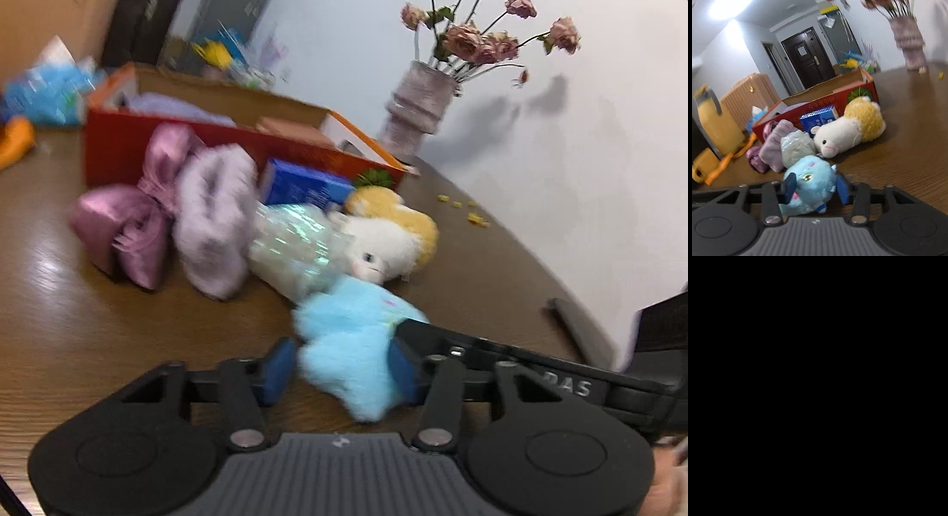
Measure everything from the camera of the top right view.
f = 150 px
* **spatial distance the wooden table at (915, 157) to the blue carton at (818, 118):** 18.1 centimeters.
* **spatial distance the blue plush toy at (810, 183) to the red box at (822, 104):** 20.3 centimeters.
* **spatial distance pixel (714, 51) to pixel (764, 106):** 318.0 centimeters.
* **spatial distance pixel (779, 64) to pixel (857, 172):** 416.8 centimeters.
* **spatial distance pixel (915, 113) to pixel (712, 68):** 375.0 centimeters.
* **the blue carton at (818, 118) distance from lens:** 27.7 centimeters.
